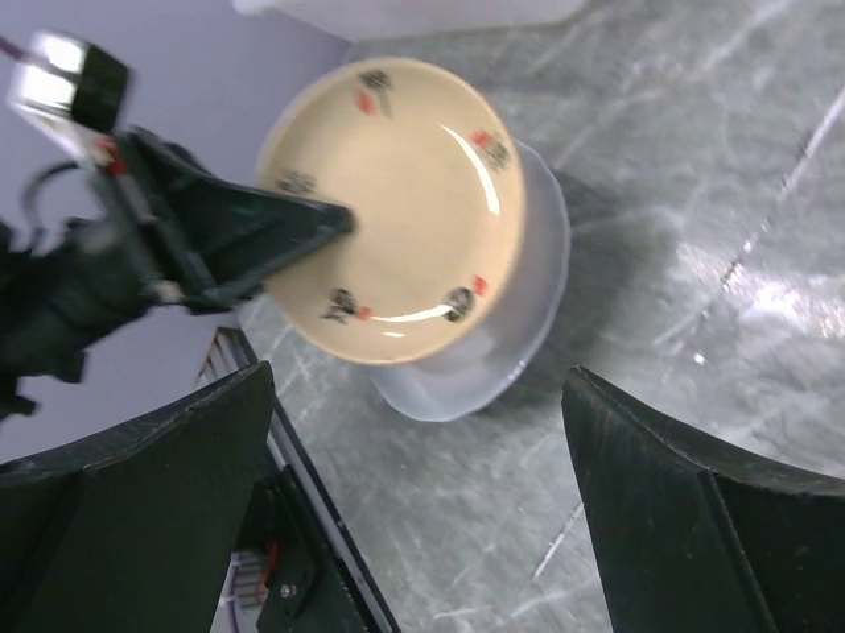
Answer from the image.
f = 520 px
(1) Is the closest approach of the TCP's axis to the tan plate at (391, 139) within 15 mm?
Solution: no
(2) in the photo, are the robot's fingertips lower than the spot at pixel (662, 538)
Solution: no
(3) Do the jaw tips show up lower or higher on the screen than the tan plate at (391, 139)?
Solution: lower
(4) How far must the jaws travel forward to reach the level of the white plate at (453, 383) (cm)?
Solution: 8.1 cm
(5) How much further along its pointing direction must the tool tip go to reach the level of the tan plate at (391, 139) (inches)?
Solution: 6.4 in
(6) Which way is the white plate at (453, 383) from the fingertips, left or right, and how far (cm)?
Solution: 1.7 cm right
